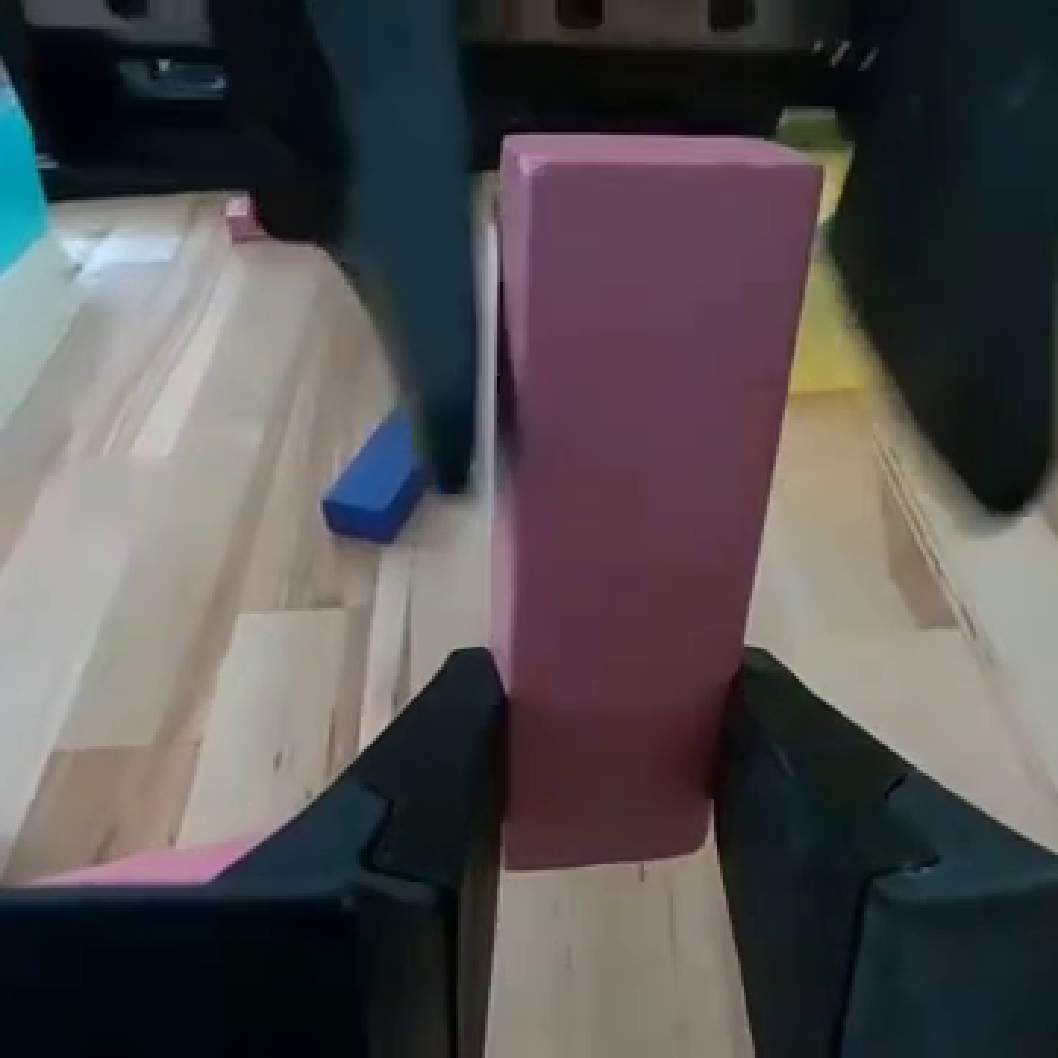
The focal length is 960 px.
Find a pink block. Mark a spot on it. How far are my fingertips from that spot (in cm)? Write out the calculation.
Where the fingertips would meet: at (600, 703), depth: about 11.0 cm
Pink block: at (653, 221), depth: about 7.5 cm
Forward = object depth - fingertip depth = 7.5 - 11.0 = -3.5 cm
Right of the fingertips: about 0.1 cm
Down from the fingertips: about -4.4 cm
Distance = sqrt(forward^2 + right^2 + down^2) = sqrt((-3.5)^2 + 0.1^2 + (-4.4)^2) = 5.6 cm
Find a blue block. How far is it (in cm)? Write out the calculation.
Pixel: (371, 501)
Opposite edges: (354, 462), (413, 507)
Apparent size = sqrt((413 - 354)^2 + (507 - 462)^2) = 74 px
Actual size: about 2.6 cm
Depth = focal length * actual size / apparent size = 960 * 2.6 / 74 = 33.7 cm
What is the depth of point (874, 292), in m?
0.11
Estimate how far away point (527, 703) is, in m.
0.10
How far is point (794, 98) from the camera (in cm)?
13.5
